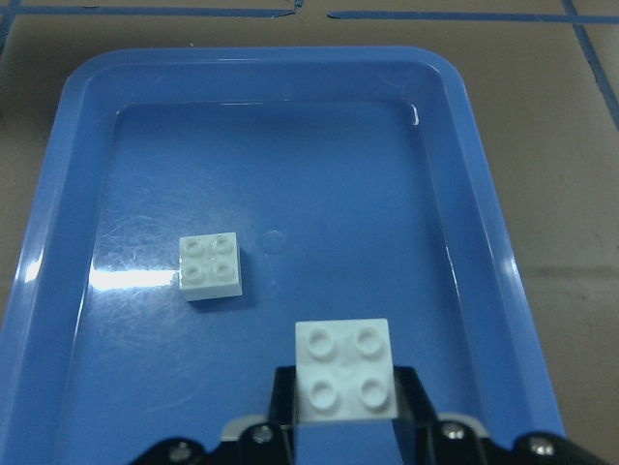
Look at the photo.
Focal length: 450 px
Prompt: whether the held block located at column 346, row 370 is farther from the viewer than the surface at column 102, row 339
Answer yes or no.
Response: No

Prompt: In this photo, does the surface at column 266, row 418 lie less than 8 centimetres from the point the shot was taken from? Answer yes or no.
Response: No

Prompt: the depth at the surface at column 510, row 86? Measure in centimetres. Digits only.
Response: 34.7

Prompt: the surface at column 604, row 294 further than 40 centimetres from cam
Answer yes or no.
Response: No

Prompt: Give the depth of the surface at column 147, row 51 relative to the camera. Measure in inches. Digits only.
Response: 12.1

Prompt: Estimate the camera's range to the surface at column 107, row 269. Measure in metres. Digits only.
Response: 0.265

